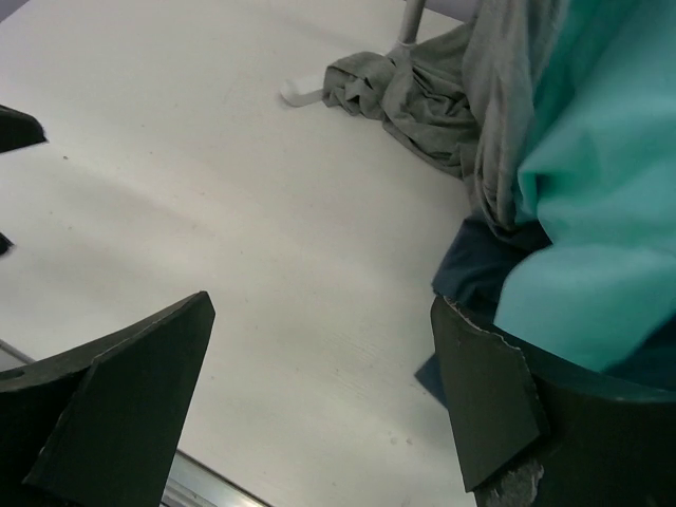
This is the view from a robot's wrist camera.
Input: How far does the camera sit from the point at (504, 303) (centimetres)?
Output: About 26.0 cm
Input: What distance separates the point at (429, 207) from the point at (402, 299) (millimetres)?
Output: About 124 mm
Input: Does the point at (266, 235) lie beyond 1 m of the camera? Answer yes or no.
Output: No
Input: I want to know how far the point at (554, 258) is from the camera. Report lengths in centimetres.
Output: About 23.0 cm
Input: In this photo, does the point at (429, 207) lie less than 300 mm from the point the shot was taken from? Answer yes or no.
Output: No
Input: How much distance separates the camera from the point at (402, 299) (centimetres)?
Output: About 45.5 cm
